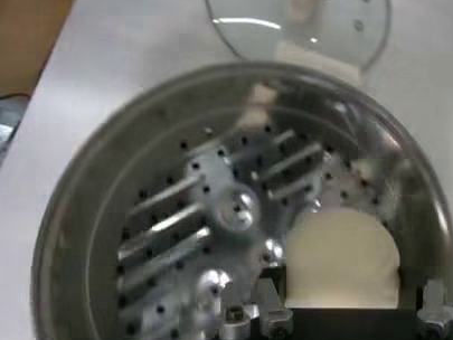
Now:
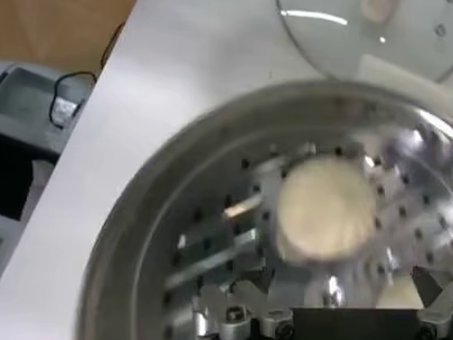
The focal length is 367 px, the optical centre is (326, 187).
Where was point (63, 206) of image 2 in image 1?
[9, 212]
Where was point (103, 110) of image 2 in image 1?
[44, 117]
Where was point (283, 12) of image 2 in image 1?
[215, 20]
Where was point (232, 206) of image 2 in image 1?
[173, 183]
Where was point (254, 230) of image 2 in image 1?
[197, 203]
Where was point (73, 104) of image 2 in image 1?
[8, 127]
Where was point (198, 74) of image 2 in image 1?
[137, 78]
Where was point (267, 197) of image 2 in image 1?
[207, 172]
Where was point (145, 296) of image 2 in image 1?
[100, 270]
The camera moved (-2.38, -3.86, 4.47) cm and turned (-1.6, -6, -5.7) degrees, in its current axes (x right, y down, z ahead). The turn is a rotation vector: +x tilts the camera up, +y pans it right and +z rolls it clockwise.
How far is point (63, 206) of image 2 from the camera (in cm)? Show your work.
In image 1: (9, 212)
Lens distortion: small
Without the rotation = (9, 212) rotated by (1.6, 6, 5.7) degrees = (70, 173)
Shift in y = 173 − 206 = -33 px
Pixels from centre = 173 − 187 = -14 px
Depth = (focal length × move down − pixels from centre × move ahead) / shift = (367 × (-3.86) − (-14) × 4.47) / (-33) = (-1416.62 − (-62.58)) / (-33) = -1354.04 / (-33) = 41.0 cm
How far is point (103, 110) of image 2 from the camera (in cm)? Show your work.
In image 1: (44, 117)
Lens distortion: small
Without the rotation = (44, 117) rotated by (1.6, 6, 5.7) degrees = (107, 87)
Shift in y = 87 − 110 = -23 px
Pixels from centre = 87 − 187 = -100 px
Depth = (focal length × move down − pixels from centre × move ahead) / shift = (367 × (-3.86) − (-100) × 4.47) / (-23) = (-1416.62 − (-447)) / (-23) = -969.62 / (-23) = 42.2 cm
